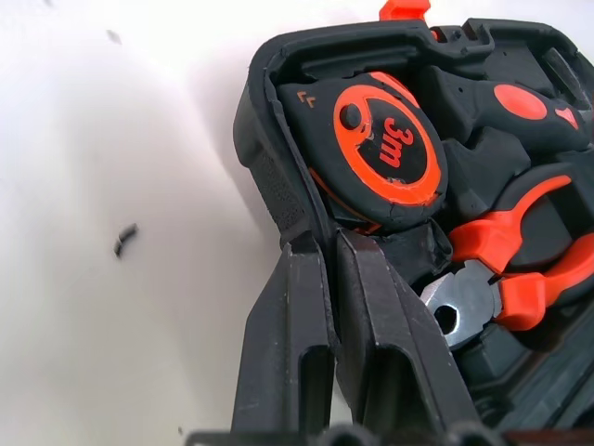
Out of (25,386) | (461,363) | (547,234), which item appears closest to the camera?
(25,386)

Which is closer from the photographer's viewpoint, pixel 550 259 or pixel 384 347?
pixel 384 347

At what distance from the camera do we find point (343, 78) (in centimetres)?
12.7

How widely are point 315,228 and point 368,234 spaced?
2.1cm

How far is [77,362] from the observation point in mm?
100

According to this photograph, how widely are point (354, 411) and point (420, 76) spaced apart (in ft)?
0.424

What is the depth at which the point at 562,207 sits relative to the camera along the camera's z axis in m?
0.146

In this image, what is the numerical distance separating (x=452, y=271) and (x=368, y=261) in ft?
0.168

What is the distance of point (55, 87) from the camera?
5.31 inches

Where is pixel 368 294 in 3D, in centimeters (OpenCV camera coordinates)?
(1.4, 1.3, 6.9)

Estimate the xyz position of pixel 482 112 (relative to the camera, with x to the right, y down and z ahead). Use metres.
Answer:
(0.073, -0.043, 0.142)

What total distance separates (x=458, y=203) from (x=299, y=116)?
6.5 cm

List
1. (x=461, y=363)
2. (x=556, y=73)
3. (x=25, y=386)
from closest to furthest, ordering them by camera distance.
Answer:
(x=25, y=386)
(x=461, y=363)
(x=556, y=73)

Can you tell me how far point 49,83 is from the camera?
0.444 feet

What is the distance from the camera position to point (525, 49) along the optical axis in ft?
0.599

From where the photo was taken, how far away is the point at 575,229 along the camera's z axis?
144mm

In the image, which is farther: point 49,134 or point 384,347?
point 49,134

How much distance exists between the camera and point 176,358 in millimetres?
109

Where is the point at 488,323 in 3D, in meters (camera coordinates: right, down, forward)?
(0.061, 0.032, 0.116)

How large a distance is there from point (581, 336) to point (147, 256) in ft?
0.484

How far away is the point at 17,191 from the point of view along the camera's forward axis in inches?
4.49

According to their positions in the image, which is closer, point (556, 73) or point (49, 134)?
point (49, 134)

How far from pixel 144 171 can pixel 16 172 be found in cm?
3.8
